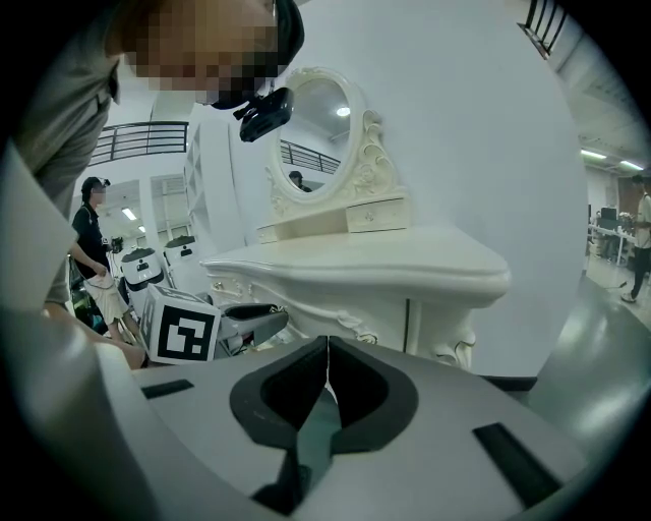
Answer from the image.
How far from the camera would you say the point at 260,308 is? 256 mm.
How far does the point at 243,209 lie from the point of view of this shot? 1055 mm.
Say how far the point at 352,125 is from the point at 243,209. 966 mm.
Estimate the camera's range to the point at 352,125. 431 mm.
